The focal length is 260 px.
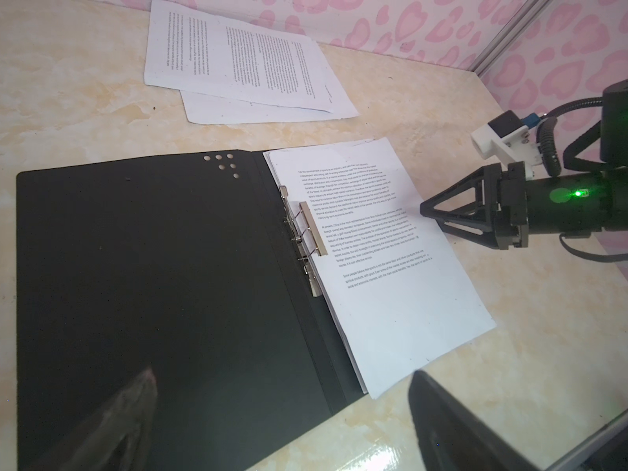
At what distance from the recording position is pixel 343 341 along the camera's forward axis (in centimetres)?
29.3

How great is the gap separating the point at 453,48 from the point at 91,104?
2.724 feet

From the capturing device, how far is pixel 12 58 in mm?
276

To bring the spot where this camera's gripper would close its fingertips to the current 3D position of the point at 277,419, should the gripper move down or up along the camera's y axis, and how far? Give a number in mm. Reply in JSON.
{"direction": "down", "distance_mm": 103}

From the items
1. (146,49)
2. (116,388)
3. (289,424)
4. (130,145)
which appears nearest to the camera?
(116,388)

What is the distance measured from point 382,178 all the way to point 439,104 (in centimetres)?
31.7

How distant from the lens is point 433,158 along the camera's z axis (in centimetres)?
52.4

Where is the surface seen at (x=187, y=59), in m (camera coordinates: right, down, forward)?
(-0.197, -0.256, 0.387)

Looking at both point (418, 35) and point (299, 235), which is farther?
point (418, 35)

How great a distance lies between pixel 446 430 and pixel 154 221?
0.922 ft

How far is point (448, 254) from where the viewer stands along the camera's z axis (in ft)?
1.374

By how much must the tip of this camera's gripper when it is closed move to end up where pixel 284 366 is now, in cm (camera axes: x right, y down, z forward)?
(-1.7, 6.8, 16.2)

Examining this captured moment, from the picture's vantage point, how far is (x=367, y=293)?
0.331 metres

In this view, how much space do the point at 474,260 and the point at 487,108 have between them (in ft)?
1.512

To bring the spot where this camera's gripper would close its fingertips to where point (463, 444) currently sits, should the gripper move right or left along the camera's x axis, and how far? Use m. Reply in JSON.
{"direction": "right", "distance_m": 0.050}

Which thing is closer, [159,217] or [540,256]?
[159,217]

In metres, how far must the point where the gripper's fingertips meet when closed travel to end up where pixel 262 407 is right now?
0.172

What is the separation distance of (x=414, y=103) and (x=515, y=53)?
396mm

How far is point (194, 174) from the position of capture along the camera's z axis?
0.302 metres

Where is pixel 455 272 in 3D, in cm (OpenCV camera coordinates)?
(19.8, 4.9, 40.7)

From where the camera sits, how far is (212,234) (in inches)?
11.02

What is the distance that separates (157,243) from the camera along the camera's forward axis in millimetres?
253

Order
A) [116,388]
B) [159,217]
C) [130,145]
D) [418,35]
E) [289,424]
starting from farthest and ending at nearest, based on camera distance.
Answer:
[418,35] > [130,145] > [159,217] > [289,424] > [116,388]

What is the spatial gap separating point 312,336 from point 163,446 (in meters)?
0.154

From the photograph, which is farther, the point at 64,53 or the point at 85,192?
the point at 64,53

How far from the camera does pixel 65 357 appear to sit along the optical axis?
0.189 meters

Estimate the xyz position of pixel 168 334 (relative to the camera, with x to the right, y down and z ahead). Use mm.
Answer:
(-132, 84, 225)
